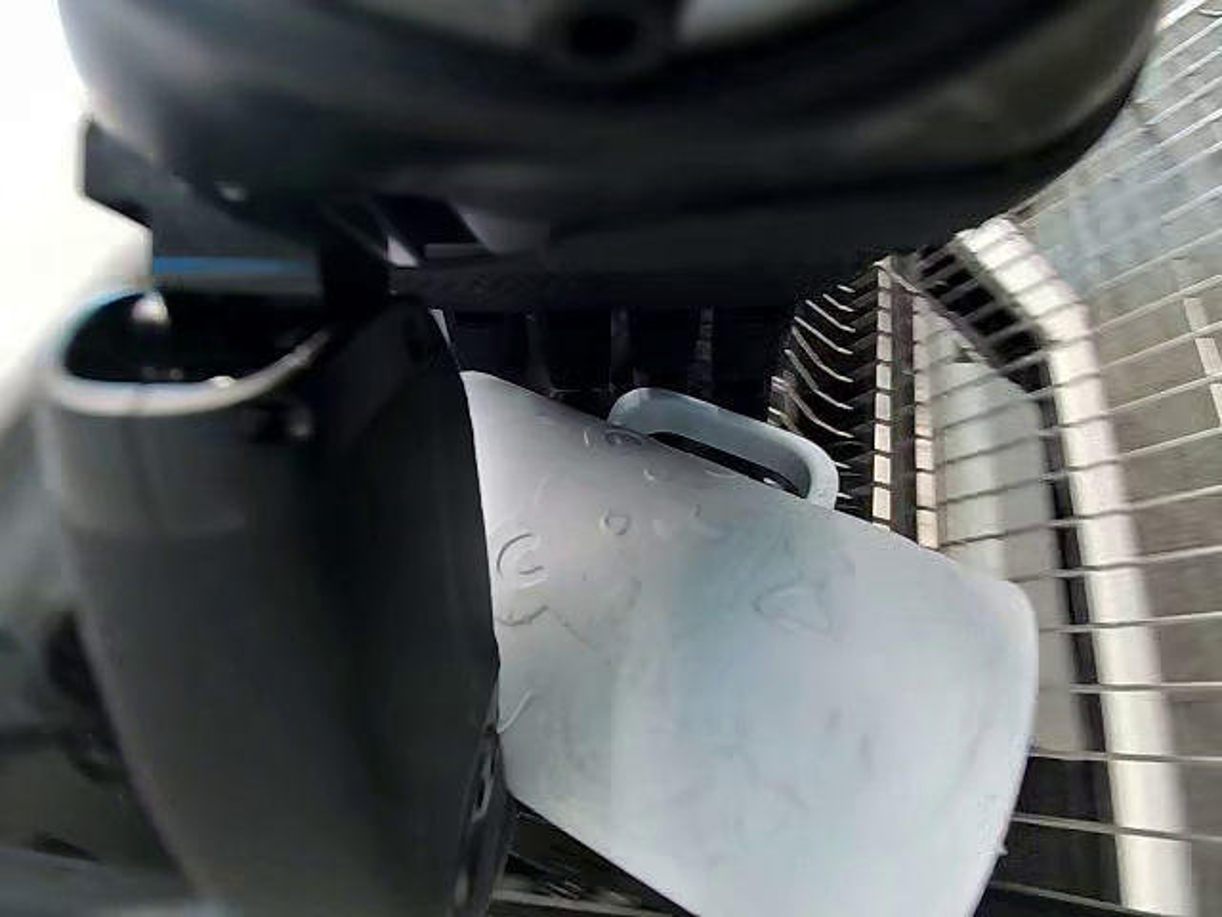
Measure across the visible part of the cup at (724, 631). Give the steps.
True size ≈ 5.7 cm
Edge pixels: (633, 876), (778, 489)
Apparent size = sqrt((778 - 633)^2 + (876 - 489)^2) = 413 px
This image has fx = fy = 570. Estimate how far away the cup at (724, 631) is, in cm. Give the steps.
Distance = focal length * true size / apparent size = 570 * 5.7 / 413 = 7.9 cm
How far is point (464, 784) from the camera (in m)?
0.067
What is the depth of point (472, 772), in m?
0.069
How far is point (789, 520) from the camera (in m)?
0.086
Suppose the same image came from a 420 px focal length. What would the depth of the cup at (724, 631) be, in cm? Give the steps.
Distance = focal length * true size / apparent size = 420 * 5.7 / 413 = 5.8 cm
